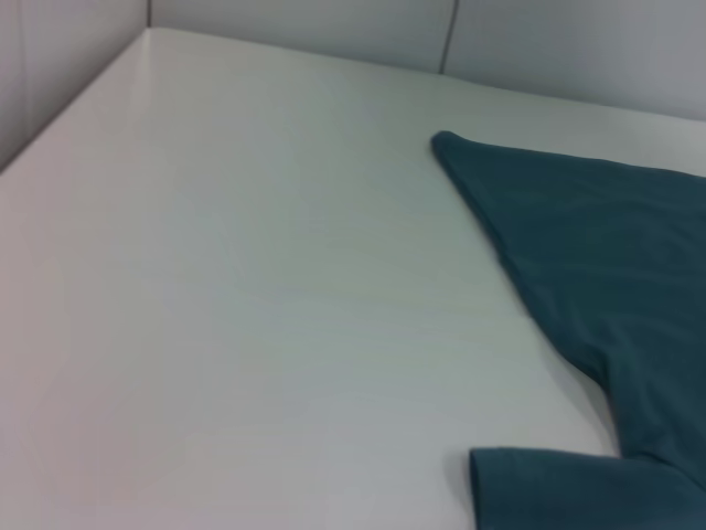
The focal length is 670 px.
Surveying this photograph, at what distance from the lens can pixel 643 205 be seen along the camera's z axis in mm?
594

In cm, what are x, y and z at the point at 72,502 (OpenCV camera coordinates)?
(-9.4, 8.0, 23.4)

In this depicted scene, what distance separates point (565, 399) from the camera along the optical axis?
33.1 cm

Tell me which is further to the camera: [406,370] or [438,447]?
[406,370]

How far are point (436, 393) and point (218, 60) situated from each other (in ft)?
1.940

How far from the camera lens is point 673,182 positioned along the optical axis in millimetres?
668

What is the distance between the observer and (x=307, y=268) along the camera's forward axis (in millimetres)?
401

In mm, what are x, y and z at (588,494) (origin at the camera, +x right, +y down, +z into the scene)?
(99, 92, 277)

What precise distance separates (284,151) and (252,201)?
0.360ft

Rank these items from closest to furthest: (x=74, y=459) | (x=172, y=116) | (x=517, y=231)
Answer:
1. (x=74, y=459)
2. (x=517, y=231)
3. (x=172, y=116)

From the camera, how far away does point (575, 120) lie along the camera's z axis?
0.834 m

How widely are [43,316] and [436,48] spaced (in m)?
0.707

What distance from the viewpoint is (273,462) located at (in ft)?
0.868

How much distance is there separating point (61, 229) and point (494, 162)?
389 millimetres

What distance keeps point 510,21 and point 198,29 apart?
40.5 centimetres

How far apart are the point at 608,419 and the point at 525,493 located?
77mm

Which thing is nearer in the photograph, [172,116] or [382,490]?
[382,490]

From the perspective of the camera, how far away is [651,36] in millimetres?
901

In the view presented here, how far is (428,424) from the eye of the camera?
29.9 cm

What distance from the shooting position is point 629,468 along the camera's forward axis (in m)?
0.291

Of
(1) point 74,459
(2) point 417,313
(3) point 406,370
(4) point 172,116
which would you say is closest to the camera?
(1) point 74,459

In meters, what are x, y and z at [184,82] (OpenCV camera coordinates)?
(-0.165, -0.193, 0.695)

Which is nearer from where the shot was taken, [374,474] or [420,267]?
[374,474]
